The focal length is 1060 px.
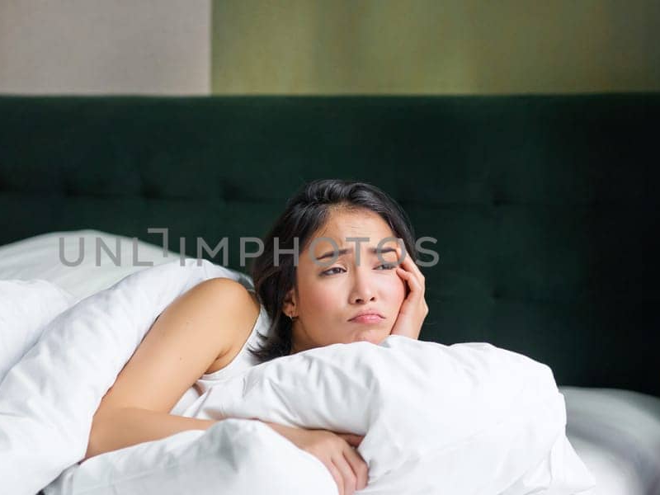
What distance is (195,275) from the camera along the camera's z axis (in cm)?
157

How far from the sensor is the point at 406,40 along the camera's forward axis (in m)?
2.28

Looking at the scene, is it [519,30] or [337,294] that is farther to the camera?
[519,30]

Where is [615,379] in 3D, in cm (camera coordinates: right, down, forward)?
(54, 25, 206)

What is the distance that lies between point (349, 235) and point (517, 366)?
1.16 ft

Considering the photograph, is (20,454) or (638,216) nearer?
(20,454)

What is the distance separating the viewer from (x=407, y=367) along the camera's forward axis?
1185 mm

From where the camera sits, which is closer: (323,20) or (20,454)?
(20,454)

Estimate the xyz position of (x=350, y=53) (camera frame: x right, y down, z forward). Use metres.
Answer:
(0.04, -0.42, 2.31)

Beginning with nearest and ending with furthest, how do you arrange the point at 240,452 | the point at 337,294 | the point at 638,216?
the point at 240,452 < the point at 337,294 < the point at 638,216

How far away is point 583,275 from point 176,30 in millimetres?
1054

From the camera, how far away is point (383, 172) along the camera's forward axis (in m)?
2.16

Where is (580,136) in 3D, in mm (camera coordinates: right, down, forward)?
(472, -210, 2061)

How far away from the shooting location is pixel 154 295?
1.44 m

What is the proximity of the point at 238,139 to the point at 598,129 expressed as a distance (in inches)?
28.4

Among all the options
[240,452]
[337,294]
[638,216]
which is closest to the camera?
[240,452]

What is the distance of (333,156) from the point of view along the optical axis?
2179 mm

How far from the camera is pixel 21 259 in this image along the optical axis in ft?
6.93

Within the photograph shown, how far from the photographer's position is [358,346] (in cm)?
124

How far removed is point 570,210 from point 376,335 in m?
0.72

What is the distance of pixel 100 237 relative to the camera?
86.7 inches

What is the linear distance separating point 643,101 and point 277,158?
0.72 meters

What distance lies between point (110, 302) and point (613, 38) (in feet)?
4.13
